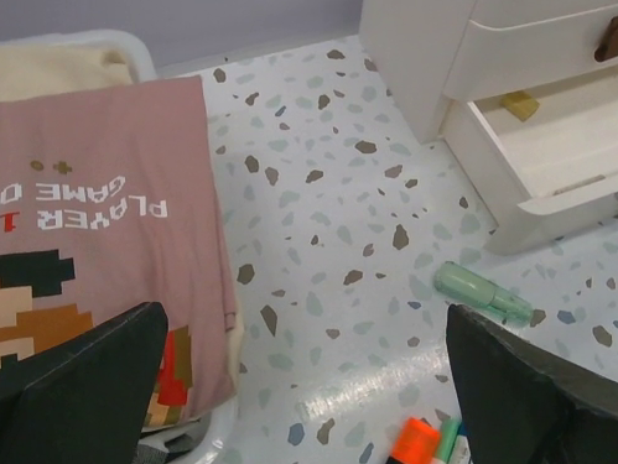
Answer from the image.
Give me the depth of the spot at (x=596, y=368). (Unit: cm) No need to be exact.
~38 cm

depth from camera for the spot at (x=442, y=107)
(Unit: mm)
~430 mm

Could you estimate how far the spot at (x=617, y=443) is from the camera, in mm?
~60 mm

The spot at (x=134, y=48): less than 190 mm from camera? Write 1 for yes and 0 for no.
0

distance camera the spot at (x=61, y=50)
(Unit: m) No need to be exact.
~0.37 m

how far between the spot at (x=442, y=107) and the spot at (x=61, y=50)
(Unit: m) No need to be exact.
~0.31 m

